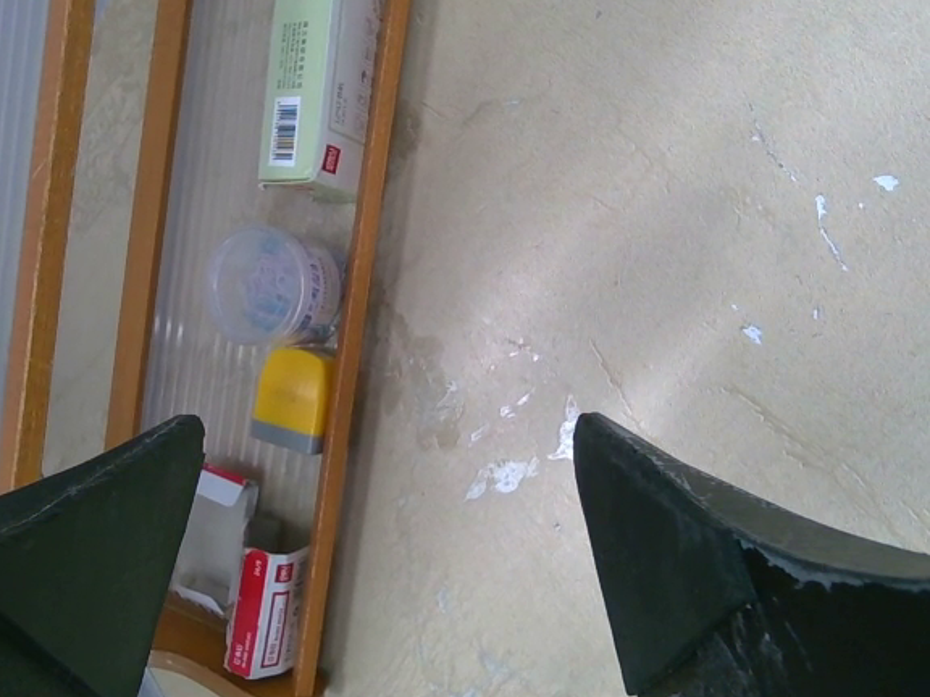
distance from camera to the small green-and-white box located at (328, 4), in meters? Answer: 0.283 m.
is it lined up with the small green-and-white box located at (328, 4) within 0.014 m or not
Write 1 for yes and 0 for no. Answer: 0
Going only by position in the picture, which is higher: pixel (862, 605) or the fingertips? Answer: The fingertips.
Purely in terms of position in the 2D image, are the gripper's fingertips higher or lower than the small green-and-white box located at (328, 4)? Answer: Lower.
